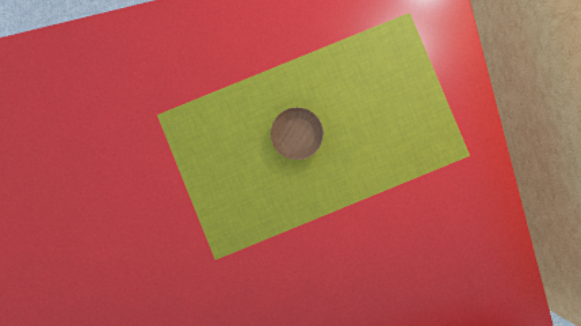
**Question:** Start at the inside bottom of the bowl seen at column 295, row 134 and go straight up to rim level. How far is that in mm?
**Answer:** 22

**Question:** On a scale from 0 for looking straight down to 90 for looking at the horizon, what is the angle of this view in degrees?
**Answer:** 5

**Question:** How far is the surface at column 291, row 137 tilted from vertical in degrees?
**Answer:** 90

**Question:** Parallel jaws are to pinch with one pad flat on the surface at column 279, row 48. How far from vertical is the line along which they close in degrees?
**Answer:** 0

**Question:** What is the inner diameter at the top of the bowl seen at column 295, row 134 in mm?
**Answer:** 95

